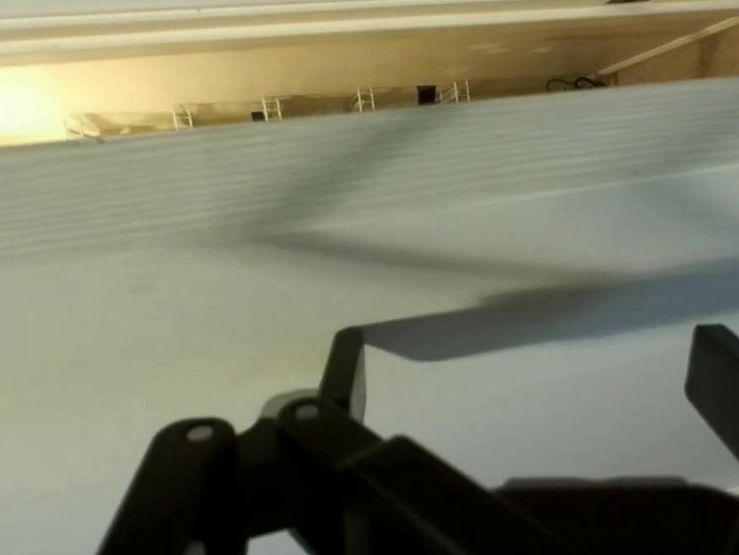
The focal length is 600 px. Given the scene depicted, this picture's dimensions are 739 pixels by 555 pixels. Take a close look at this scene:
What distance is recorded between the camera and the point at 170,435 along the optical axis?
11.0 cm

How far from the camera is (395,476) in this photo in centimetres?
9.0

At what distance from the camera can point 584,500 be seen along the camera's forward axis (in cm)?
9.1

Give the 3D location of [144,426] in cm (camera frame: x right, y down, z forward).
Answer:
(-6.4, 4.2, 17.7)

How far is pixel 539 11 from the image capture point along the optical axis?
610 mm

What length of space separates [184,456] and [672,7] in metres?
0.768

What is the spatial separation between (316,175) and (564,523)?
8.8cm

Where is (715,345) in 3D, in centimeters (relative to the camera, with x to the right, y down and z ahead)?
(8.3, 1.6, 13.9)

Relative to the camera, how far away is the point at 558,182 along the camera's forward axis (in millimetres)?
144

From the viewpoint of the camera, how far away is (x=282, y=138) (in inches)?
5.34

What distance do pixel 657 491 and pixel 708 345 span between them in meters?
0.065

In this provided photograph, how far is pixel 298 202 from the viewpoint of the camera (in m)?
0.139

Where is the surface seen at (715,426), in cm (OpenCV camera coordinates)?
(8.3, 3.6, 14.0)

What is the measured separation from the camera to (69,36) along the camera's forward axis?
491 mm

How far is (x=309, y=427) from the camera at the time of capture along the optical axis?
11.2cm

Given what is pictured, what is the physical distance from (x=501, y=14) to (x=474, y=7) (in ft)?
0.116
